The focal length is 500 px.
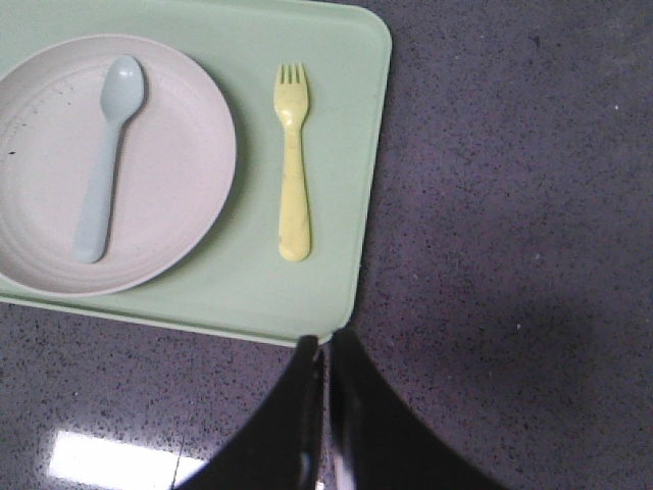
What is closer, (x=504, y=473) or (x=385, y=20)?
(x=504, y=473)

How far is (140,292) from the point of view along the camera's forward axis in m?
0.348

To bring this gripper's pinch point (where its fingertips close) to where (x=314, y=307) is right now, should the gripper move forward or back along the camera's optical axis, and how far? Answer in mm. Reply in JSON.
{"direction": "forward", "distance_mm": 226}

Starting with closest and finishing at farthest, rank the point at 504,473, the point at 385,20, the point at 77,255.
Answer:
the point at 504,473, the point at 77,255, the point at 385,20

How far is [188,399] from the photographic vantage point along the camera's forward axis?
0.332m

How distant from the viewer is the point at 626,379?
32.6 centimetres

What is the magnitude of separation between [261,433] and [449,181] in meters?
0.317

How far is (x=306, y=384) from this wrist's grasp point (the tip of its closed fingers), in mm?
29

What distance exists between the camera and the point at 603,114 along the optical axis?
0.377 metres

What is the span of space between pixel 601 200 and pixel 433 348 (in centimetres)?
16.1

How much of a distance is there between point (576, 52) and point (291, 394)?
1.322ft

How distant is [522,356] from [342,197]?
0.531ft

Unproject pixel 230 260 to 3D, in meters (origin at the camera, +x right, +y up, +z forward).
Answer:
(-0.066, -0.019, 0.354)

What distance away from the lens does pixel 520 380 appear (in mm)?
328

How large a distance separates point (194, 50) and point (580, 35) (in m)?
0.303

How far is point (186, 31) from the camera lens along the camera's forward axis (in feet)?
1.328

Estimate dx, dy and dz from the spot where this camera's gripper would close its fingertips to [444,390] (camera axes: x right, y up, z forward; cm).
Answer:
(7.6, -7.0, 21.2)

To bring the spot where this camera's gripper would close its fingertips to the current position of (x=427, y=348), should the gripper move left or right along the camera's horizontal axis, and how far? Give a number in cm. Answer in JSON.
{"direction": "right", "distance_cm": 6.6}

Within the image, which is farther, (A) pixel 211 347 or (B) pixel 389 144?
(B) pixel 389 144

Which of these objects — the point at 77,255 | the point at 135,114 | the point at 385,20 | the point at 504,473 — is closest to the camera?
the point at 504,473

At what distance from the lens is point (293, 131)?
37.4 cm

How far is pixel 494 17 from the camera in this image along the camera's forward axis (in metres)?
0.403

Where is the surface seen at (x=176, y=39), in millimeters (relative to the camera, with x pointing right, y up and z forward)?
(-117, 154, 403)

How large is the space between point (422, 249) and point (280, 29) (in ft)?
0.686

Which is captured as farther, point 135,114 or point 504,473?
point 135,114

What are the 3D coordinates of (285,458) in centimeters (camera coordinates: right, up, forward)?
(-0.5, -3.0, 6.7)

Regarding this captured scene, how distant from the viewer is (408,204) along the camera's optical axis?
1.192ft
